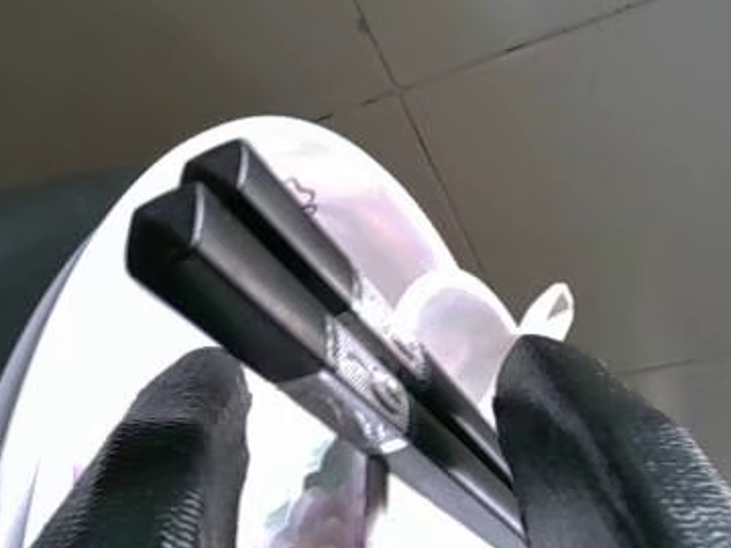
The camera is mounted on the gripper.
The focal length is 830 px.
measured distance the surface at (524,498) to the chopsticks at (282,267): 0.040 m
distance the surface at (597,104) to the surface at (316,56): 0.116 m
which farther the chopsticks at (282,267) or the surface at (646,80): The surface at (646,80)
distance from camera to the surface at (141,225): 0.079 m
the surface at (351,377) compared to the surface at (316,56), nearer: The surface at (351,377)
